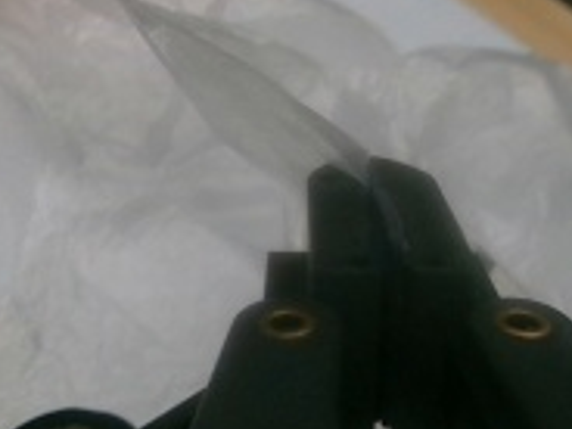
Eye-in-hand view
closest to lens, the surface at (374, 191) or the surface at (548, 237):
surface at (374, 191)
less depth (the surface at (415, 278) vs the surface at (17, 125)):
surface at (415, 278)
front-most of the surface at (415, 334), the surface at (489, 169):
surface at (415, 334)
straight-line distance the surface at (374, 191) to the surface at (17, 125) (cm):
20.5
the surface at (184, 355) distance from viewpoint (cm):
21.8
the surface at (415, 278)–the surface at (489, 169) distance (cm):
20.3
